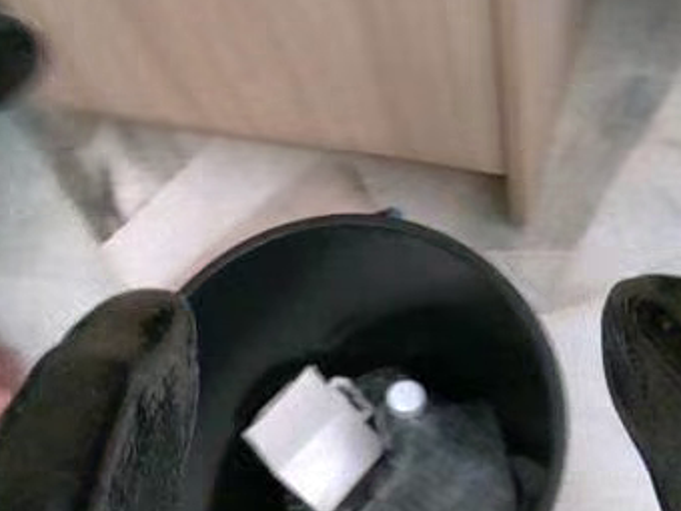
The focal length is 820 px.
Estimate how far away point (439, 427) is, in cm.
61.3
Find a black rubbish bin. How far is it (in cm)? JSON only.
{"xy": [367, 431], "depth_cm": 62.8}
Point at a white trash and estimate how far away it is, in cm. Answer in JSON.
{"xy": [313, 439], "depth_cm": 62.6}
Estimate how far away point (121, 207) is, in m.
0.960
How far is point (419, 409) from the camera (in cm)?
62.5
